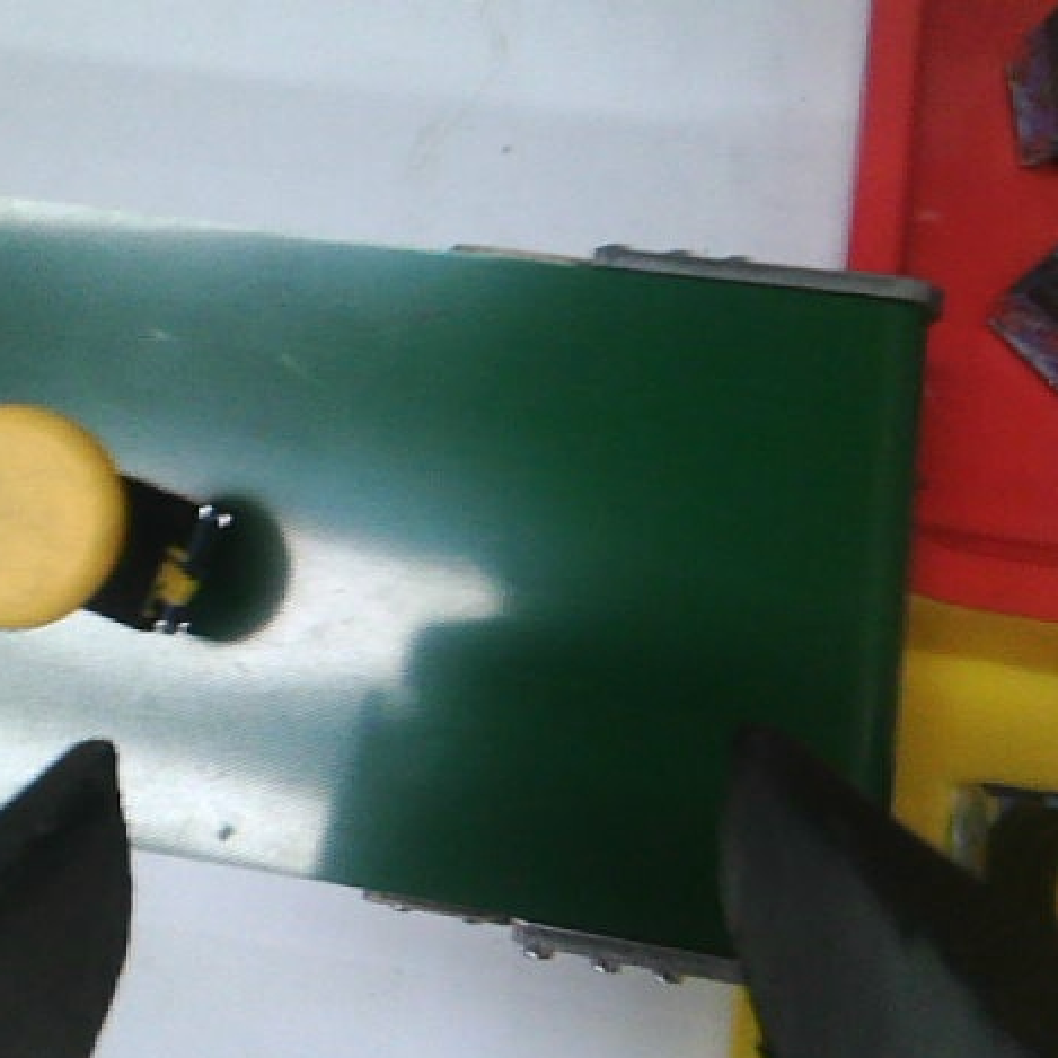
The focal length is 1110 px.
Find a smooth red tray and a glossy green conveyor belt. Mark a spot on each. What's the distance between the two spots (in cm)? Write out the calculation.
Smooth red tray: pixel (1029, 474), depth ≈ 30.9 cm
Glossy green conveyor belt: pixel (589, 506), depth ≈ 25.0 cm
Difference in the image plane ≈ 13.0 cm
Depth difference = 30.9 - 25.0 = 5.9 cm
Distance = √(difference in the image plane² + depth difference²) = √(13.0² + 5.9²) = 14.3 cm
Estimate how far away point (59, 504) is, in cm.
17.8
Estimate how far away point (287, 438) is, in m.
0.256
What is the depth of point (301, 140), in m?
0.340
